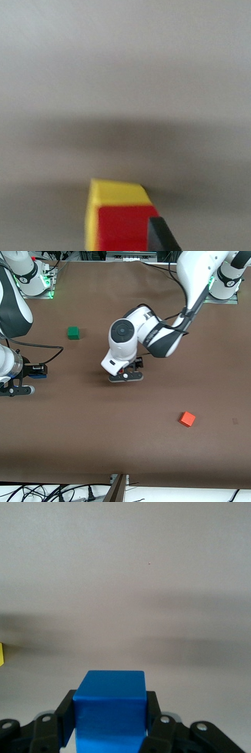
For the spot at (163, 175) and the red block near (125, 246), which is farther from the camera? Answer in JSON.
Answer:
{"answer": "spot at (163, 175)"}
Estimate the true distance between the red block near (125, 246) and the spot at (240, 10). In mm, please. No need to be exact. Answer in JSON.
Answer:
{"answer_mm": 226}
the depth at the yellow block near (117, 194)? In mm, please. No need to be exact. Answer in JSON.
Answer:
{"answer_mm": 270}
